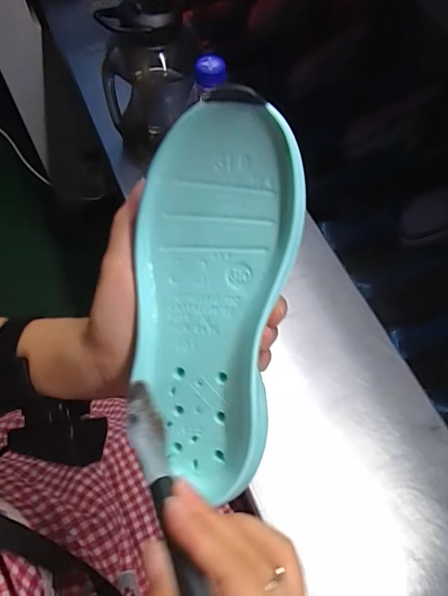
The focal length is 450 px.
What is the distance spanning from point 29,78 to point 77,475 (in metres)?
1.073

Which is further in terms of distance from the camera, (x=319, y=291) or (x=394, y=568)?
(x=319, y=291)

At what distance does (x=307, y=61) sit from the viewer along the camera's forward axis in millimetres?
798

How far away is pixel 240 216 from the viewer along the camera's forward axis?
0.238m

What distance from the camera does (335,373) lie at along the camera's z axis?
0.532m

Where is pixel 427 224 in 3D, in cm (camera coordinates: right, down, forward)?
(30.3, -11.0, 66.9)

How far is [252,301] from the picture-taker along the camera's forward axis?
0.239 m

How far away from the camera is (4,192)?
5.575 ft

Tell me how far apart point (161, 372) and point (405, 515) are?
0.361 m

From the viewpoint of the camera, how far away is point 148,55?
568 millimetres

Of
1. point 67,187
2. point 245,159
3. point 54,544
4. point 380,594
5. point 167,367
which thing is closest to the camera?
point 245,159

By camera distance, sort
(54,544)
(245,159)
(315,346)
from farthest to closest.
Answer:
(315,346) > (54,544) > (245,159)

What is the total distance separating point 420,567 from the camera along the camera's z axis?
17.54 inches

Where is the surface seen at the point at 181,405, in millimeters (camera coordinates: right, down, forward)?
(-24, 61, 254)

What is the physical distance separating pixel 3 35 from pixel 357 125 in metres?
0.822

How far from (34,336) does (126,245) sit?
88 mm

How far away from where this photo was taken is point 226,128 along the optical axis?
0.219 m

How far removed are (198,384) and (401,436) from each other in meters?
0.343

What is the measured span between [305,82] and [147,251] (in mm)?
660

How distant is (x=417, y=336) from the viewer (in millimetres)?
611

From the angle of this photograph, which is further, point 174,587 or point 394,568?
point 394,568

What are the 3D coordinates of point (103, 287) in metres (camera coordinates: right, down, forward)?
(-0.065, -0.006, 0.241)

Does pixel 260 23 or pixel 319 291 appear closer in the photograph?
pixel 319 291
